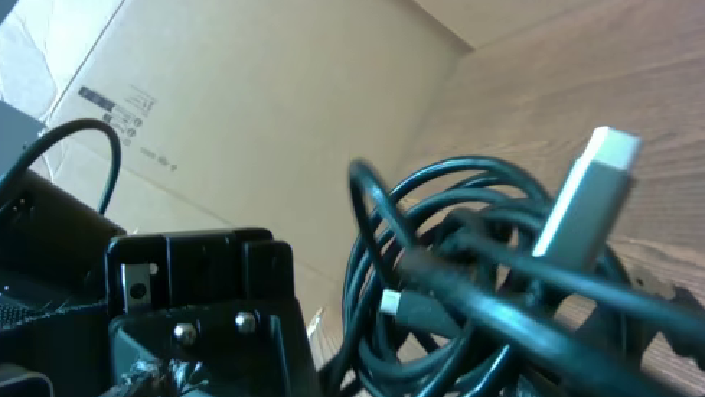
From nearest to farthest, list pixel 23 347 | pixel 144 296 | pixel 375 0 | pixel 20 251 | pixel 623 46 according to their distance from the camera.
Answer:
pixel 23 347
pixel 144 296
pixel 20 251
pixel 623 46
pixel 375 0

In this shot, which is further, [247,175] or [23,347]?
[247,175]

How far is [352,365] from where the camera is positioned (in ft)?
0.478

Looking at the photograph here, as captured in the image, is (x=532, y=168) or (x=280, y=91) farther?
(x=280, y=91)

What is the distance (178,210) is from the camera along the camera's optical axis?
0.983 meters

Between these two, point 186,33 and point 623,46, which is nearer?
point 623,46

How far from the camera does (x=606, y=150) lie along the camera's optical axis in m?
0.095

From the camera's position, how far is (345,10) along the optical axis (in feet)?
3.470

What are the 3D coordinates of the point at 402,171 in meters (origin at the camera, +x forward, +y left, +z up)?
(1.055, -0.113, 0.061)

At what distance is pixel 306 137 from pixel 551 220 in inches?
38.10

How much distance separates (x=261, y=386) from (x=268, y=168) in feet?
3.004

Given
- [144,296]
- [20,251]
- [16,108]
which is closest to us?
[144,296]

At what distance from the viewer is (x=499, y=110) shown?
2.676 feet

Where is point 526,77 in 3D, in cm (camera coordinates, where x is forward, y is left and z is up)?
(79.5, -29.3, 20.3)

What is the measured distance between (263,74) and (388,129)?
1.000 ft

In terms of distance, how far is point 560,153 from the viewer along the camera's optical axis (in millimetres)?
616

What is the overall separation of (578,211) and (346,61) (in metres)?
1.018

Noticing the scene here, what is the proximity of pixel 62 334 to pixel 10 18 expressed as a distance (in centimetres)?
99.6

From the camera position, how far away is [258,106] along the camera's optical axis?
1.018 meters

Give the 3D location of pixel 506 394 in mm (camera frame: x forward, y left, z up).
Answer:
(90, -30, -38)

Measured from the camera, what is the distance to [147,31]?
3.130 feet

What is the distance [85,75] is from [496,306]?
1.037m

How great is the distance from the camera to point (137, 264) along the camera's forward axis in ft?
0.550
